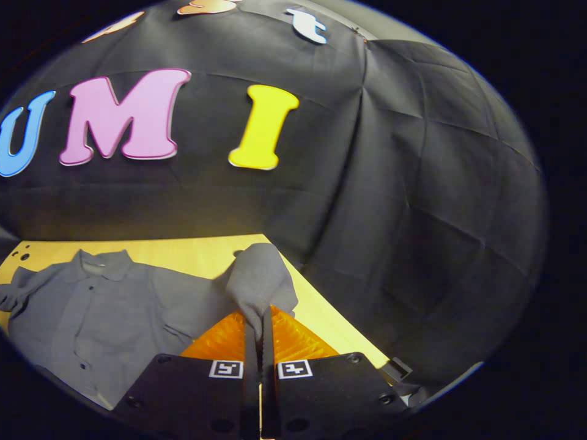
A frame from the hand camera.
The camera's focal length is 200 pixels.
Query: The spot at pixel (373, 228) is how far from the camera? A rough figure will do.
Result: 67 centimetres
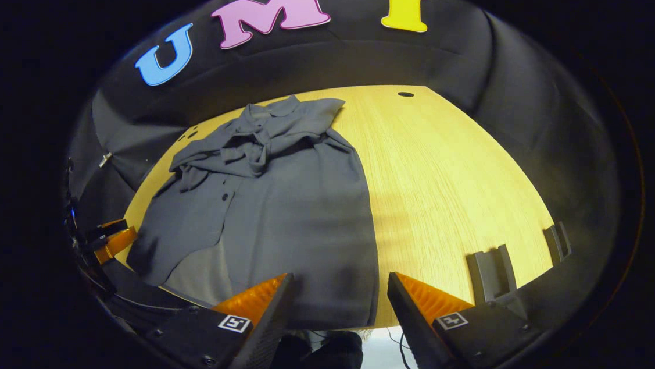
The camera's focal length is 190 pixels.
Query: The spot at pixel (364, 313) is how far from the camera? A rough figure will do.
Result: 14 centimetres
